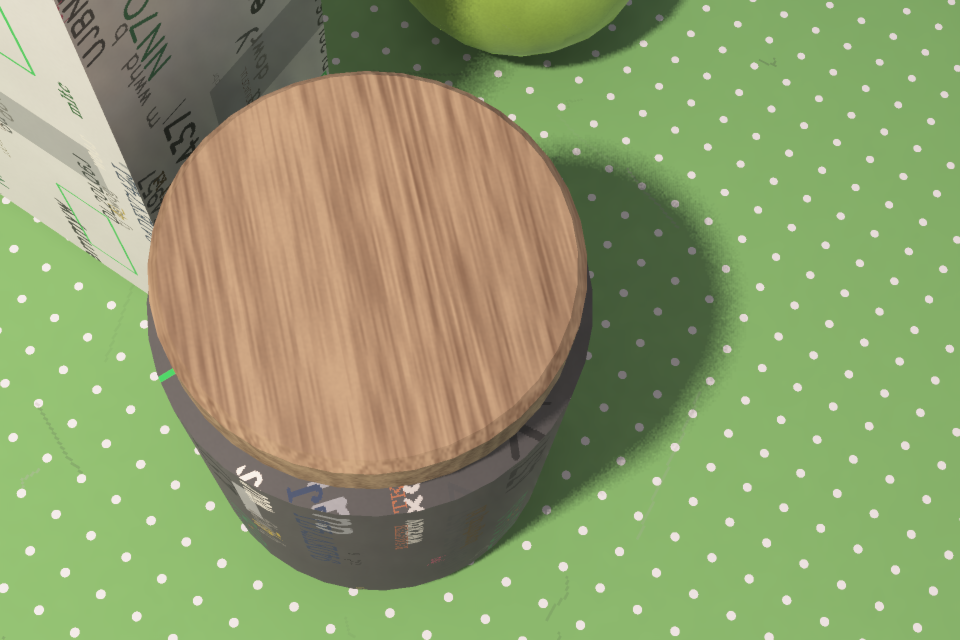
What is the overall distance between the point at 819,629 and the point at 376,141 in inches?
7.06

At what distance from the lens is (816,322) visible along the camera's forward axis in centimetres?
35.8

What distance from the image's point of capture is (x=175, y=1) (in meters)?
0.24

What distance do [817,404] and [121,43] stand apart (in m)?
0.21

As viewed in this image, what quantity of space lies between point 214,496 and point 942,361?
8.05 inches

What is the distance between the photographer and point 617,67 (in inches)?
15.13

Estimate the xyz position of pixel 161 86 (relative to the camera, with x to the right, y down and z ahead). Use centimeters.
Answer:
(-6.3, -4.7, 25.1)

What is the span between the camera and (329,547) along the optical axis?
0.27 metres

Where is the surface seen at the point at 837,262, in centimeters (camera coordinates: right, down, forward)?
(10.3, -1.7, 36.5)

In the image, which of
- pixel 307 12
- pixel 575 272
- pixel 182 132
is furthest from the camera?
pixel 307 12

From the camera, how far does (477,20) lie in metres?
0.34

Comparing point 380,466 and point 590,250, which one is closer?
point 380,466

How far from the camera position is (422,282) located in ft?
0.76

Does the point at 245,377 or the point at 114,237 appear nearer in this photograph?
the point at 245,377

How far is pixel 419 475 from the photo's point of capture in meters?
0.23

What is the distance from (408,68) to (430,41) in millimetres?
12

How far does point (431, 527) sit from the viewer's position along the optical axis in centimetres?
25.5
